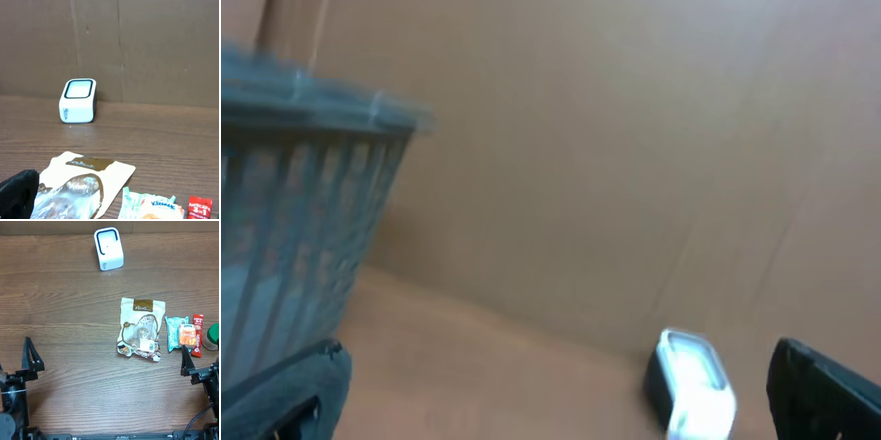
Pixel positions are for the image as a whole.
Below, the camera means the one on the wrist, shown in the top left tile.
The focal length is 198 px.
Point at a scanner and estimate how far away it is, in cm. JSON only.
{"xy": [77, 100], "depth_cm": 51.7}
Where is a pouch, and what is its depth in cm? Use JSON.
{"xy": [83, 188], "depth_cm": 32.4}
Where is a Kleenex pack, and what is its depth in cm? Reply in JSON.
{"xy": [149, 205], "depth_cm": 26.7}
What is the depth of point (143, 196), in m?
0.283
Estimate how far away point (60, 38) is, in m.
0.614
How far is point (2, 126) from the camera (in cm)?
52.3
